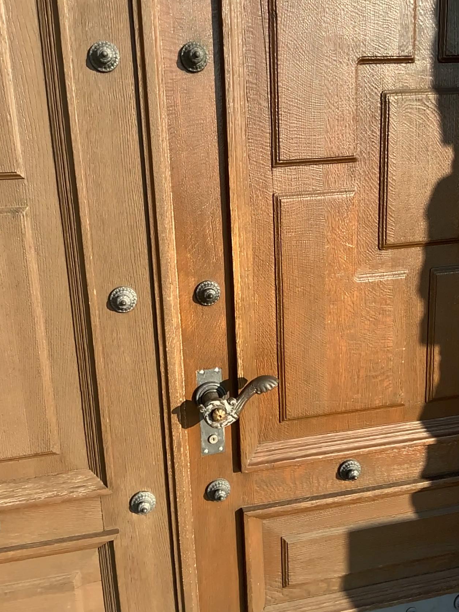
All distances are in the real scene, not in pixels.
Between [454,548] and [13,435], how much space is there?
4.24 ft

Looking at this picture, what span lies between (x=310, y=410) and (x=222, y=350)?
297mm

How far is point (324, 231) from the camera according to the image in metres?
1.41

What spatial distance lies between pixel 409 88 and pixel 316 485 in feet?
3.39

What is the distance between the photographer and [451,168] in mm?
1431

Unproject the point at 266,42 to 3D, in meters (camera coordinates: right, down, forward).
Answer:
(0.08, -0.58, 1.27)

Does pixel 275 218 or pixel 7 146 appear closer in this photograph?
pixel 7 146

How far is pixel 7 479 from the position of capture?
140 cm

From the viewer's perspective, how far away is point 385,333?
4.97 ft

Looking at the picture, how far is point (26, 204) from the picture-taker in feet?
4.12

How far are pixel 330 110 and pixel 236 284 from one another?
455 millimetres

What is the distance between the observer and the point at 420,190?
1435 mm

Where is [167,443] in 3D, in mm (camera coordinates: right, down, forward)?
(-152, 338, 1451)

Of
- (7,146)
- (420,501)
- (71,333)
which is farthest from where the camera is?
(420,501)

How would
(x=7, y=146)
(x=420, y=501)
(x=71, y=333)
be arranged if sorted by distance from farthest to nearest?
(x=420, y=501)
(x=71, y=333)
(x=7, y=146)

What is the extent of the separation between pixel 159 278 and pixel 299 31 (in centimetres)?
63

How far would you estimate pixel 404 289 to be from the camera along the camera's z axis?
1.50 metres

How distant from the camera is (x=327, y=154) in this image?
1.36 m

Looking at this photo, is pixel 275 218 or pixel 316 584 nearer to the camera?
pixel 275 218

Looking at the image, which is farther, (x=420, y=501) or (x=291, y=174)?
(x=420, y=501)

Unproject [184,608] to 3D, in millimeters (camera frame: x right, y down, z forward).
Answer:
(-121, 805, 1588)

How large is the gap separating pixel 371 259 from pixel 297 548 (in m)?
0.82

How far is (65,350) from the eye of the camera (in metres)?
1.36
